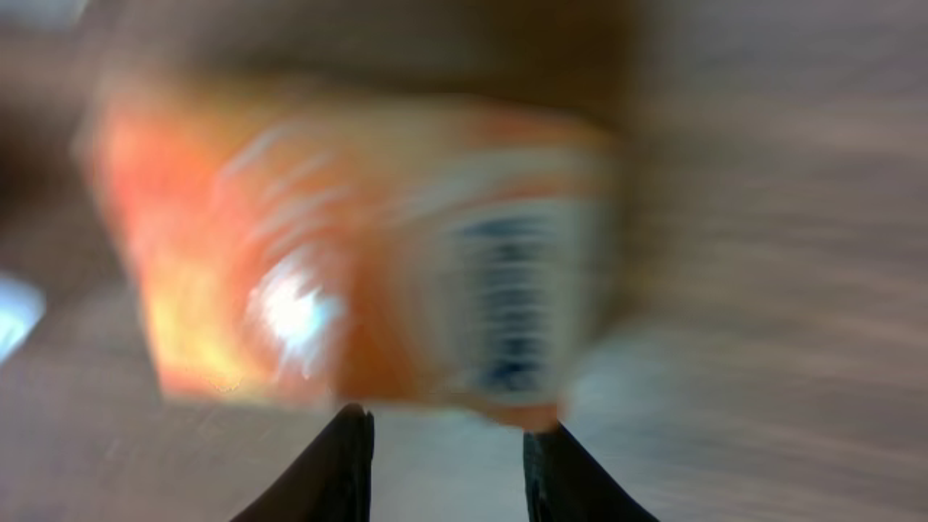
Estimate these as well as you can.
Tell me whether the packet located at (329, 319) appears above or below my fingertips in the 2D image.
The packet located at (329, 319) appears above the fingertips in the 2D image.

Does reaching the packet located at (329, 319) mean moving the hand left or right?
Left, as far as I can tell.

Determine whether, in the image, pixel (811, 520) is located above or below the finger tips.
Pixel (811, 520) appears below the finger tips in the image.

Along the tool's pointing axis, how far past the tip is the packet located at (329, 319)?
Approximately 0.6cm.

